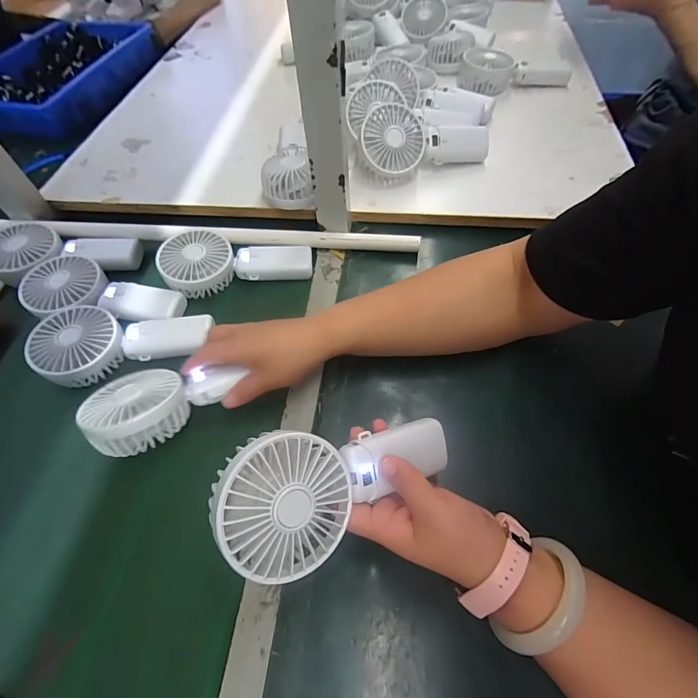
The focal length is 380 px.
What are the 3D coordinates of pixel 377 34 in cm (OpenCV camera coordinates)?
(5.6, -62.7, 76.4)

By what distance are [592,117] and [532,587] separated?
0.679m

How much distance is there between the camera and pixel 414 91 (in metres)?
0.587

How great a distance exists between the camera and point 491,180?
537 millimetres

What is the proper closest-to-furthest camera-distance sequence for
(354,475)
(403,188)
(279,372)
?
(354,475) → (279,372) → (403,188)

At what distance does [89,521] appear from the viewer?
343mm

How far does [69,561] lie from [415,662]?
11.58 inches

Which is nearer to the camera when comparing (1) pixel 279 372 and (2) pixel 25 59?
(1) pixel 279 372

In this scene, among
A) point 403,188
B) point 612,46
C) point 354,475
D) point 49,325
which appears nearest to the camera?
point 354,475

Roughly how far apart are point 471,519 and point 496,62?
697 mm

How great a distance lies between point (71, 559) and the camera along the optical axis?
0.328 metres

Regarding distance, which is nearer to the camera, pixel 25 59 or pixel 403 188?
pixel 403 188

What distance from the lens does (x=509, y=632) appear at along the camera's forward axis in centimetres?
24.7

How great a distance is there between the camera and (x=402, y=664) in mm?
271

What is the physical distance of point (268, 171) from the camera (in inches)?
19.52

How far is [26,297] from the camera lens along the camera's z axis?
432 mm

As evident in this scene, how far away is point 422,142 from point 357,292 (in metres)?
0.227

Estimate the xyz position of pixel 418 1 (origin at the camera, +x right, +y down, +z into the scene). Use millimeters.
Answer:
(134, -663, 732)

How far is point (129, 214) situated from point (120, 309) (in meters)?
0.187

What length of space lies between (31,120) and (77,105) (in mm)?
79

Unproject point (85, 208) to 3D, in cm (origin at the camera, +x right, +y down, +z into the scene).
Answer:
(-37.5, -20.1, 54.6)

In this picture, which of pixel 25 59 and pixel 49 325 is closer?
pixel 49 325

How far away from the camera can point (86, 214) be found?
0.552 m
